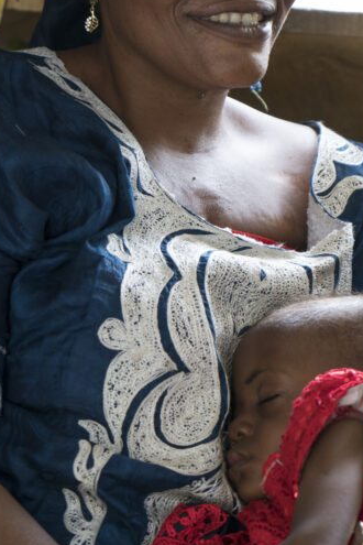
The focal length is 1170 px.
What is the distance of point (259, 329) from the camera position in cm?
153

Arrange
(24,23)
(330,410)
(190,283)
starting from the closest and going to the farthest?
(330,410) < (190,283) < (24,23)

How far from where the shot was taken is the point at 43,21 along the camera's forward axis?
182cm

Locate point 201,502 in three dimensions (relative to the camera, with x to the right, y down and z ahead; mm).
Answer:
(26, 295, 1499)

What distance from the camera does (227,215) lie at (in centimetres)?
174

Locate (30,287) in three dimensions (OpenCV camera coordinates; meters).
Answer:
(-0.19, 0.02, 1.46)

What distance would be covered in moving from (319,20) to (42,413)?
101 cm

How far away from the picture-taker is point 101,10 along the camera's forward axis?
69.4 inches

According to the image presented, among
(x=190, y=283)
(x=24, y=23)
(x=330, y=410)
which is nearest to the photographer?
(x=330, y=410)

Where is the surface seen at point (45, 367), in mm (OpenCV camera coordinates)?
(-166, 115, 1426)

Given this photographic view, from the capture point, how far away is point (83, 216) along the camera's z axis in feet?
4.94

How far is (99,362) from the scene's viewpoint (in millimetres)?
1427

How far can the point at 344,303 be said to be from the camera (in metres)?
1.52

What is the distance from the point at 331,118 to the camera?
2525 mm

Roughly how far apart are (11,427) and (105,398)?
13 cm

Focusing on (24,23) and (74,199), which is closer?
(74,199)

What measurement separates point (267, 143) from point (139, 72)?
299 millimetres

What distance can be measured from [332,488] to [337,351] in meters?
0.24

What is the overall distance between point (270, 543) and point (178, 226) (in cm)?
47

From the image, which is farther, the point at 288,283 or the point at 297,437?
the point at 288,283

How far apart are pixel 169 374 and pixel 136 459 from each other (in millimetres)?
114

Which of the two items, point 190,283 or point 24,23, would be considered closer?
point 190,283

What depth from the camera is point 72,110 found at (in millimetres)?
1605
